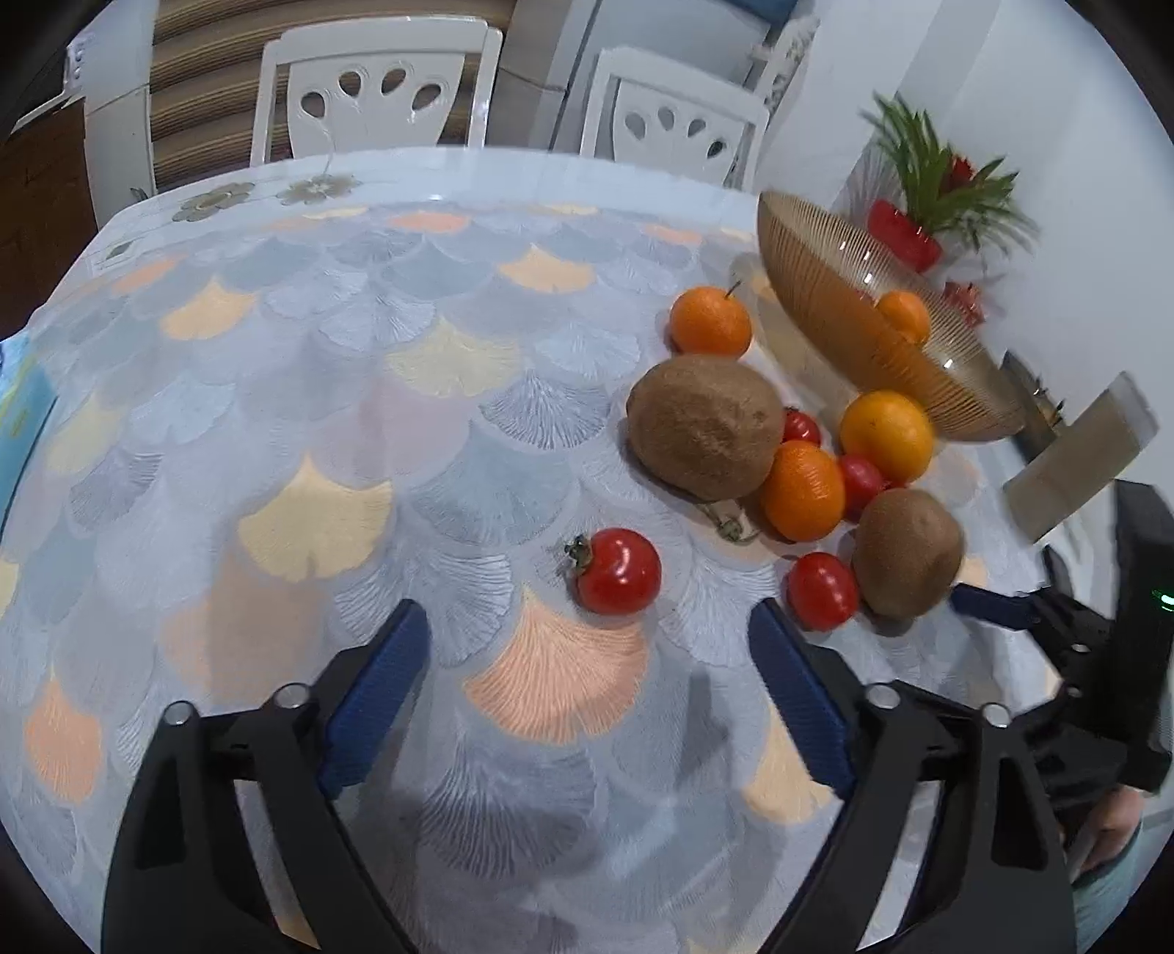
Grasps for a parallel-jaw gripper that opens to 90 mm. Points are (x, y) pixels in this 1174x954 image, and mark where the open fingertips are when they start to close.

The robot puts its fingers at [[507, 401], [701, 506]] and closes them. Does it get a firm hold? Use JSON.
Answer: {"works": false, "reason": "slips"}

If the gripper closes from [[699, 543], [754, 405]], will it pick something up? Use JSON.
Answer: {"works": true}

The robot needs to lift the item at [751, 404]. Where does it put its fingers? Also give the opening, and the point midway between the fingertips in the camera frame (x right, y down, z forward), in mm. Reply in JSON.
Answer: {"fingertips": [[600, 398], [776, 481]], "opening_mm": 78, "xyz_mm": [41, -17, 172]}

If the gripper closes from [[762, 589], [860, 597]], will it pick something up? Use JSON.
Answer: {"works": false, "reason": "blocked"}

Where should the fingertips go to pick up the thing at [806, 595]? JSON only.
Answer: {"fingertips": [[803, 520], [827, 692]]}

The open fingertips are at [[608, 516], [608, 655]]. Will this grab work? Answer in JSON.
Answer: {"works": true}

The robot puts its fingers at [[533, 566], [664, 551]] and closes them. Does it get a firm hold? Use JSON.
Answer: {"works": true}

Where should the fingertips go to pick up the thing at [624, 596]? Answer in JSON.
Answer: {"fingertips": [[545, 523], [669, 633]]}

